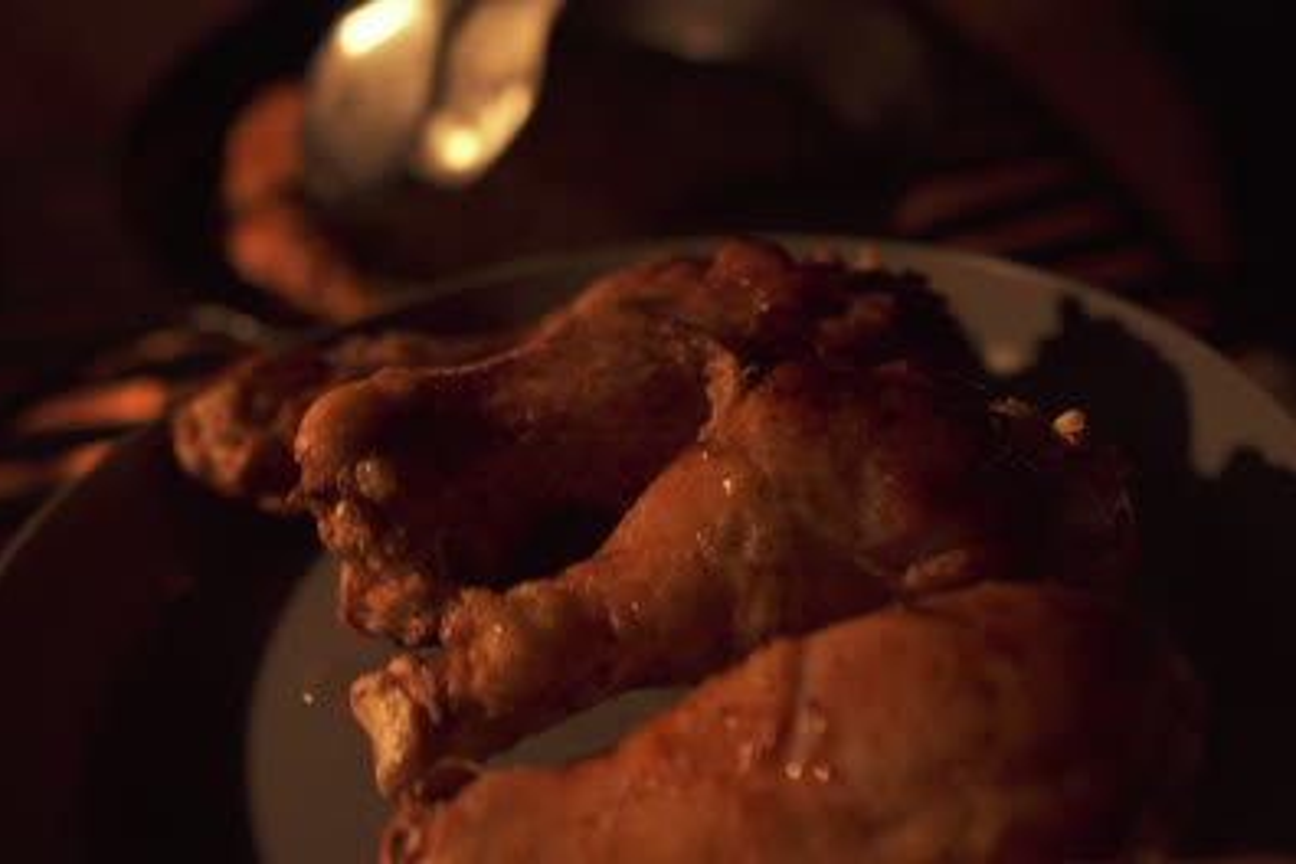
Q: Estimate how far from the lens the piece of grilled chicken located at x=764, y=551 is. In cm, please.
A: 30.6 centimeters.
